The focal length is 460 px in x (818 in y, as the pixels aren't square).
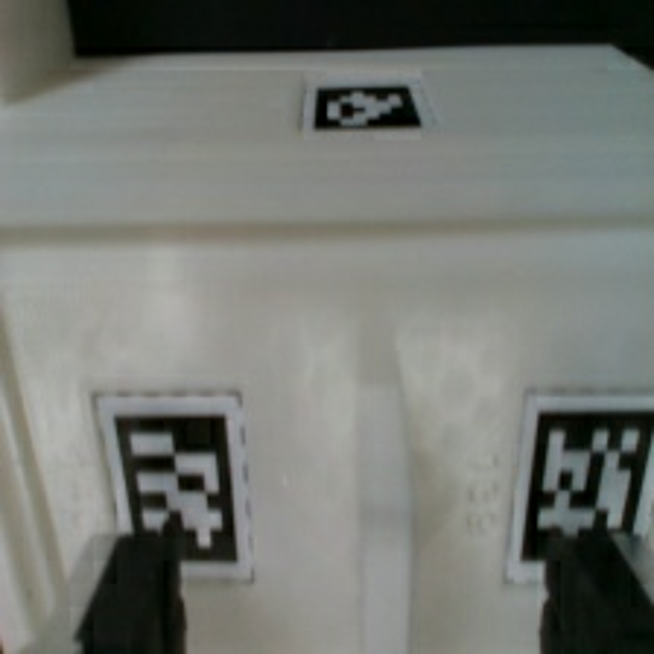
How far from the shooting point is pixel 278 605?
91mm

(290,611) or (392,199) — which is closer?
(392,199)

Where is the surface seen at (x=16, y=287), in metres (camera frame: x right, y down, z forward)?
(-0.049, -0.003, 0.072)

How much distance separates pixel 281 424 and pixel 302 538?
0.58 inches

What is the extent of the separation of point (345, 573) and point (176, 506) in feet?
0.106

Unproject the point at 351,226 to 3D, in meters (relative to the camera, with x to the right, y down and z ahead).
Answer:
(0.003, -0.008, 0.069)

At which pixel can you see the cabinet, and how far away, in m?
(351,322), 0.073 m

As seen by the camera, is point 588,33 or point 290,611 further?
point 588,33

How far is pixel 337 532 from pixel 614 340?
0.049 metres

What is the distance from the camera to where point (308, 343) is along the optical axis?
0.074 meters

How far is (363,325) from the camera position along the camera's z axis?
0.239ft

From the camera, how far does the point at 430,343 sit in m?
0.073

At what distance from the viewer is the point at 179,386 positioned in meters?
0.077

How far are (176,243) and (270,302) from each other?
15 mm

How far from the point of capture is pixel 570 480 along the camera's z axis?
3.16 inches

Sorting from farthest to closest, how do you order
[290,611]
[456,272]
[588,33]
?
[588,33], [290,611], [456,272]

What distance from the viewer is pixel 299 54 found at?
0.115m

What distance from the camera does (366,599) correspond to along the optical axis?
0.220 ft
